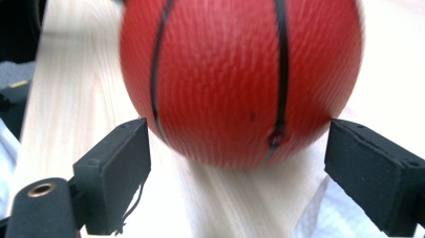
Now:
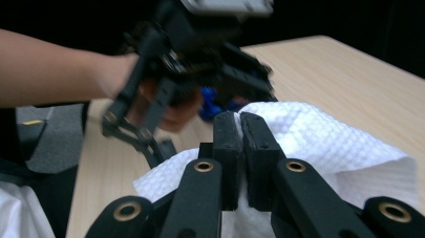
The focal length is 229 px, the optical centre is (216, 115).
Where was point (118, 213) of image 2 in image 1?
on the gripper
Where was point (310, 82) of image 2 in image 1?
out of view
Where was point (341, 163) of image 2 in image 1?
out of view
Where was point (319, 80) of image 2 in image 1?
out of view
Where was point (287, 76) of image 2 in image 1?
out of view
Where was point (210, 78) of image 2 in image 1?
out of view
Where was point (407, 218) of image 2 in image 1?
on the gripper
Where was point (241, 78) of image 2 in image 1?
out of view
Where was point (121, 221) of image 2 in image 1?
on the gripper
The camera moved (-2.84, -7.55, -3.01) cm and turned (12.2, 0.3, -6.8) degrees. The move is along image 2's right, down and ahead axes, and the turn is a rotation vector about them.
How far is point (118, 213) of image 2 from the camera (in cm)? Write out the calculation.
Match in image 1: it moves with the camera, so can't triangulate
Estimated depth: about 5.5 cm
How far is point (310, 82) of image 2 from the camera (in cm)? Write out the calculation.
Match in image 1: out of view, so can't triangulate
Estimated depth: about 43.5 cm
